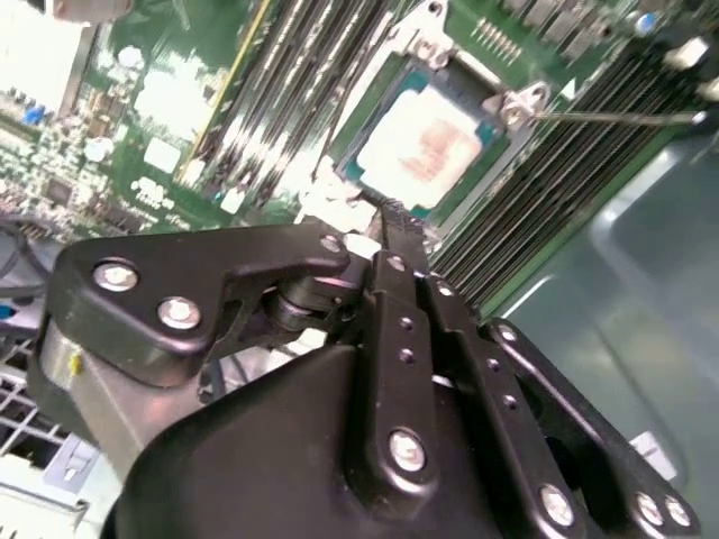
At what distance from the camera does the surface at [364, 218] appear?
A: 1.223 m
B: 0.680 m
C: 0.211 m
D: 0.379 m
C
Along the viewing direction, how far away is the surface at [698, 175]?
A: 0.044 m
B: 0.181 m
C: 0.089 m
B
i need the depth for the surface at [363, 23]
A: 0.172 m
B: 0.797 m
C: 0.080 m
D: 0.371 m
A
How far back from the lens is the surface at [233, 414]?
A: 0.090 m
B: 0.063 m
C: 0.129 m
B
What is the depth value of the surface at [328, 357]?
A: 0.039 m
B: 0.083 m
B
the depth at the surface at [310, 474]?
A: 0.060 m
B: 0.037 m
A
How far back from the lens is the surface at [411, 402]?
A: 0.071 m
B: 0.049 m
A
